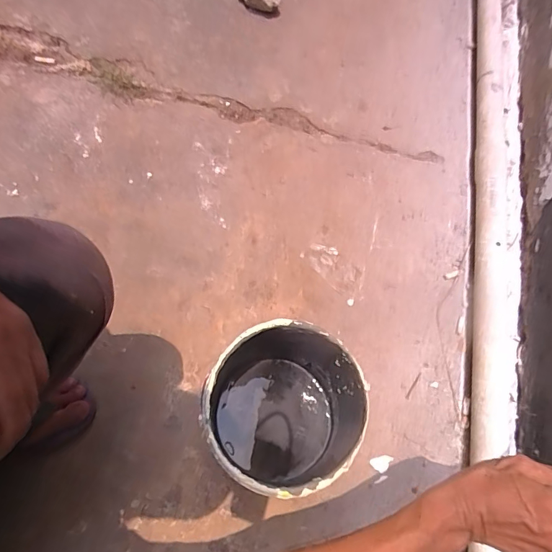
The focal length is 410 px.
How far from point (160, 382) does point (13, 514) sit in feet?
0.78

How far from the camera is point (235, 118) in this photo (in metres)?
0.80

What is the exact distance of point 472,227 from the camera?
0.74 m

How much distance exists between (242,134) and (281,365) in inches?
17.74

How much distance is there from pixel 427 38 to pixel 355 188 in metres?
0.46

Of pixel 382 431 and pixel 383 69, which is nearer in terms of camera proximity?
pixel 382 431

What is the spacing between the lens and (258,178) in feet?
2.46

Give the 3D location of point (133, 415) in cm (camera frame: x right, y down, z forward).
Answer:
(-20.3, 19.9, 56.0)

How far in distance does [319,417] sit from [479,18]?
3.106ft

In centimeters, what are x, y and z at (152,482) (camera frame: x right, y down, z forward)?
(-16.6, 27.7, 52.4)

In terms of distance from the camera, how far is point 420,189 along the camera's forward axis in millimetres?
782

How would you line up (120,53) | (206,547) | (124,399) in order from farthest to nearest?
(120,53) > (124,399) > (206,547)

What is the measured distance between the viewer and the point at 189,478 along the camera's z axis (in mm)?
533

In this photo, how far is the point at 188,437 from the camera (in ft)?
1.82

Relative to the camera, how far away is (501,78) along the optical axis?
0.82 metres

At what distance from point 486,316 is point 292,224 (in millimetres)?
337

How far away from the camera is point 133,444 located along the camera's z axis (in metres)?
0.54

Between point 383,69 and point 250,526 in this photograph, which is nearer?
point 250,526

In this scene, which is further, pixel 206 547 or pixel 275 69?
pixel 275 69

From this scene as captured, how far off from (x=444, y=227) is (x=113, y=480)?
26.19 inches

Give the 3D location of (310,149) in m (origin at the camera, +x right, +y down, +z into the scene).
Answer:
(0.064, -0.239, 0.796)

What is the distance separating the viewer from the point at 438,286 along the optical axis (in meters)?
0.70

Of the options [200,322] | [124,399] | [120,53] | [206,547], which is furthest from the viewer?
[120,53]
